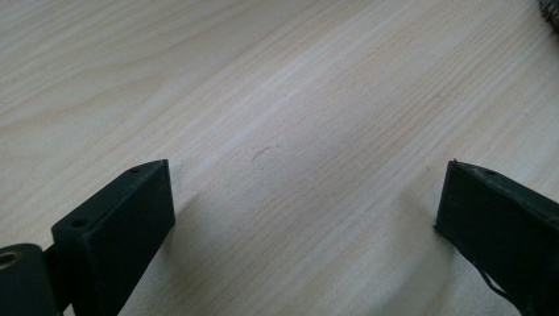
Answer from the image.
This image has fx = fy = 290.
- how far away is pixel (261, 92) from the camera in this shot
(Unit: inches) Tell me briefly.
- Looks like 4.9 in.
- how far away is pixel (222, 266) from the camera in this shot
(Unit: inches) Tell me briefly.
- Looks like 3.7 in.
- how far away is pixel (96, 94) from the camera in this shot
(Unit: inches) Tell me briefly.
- Looks like 4.9 in.
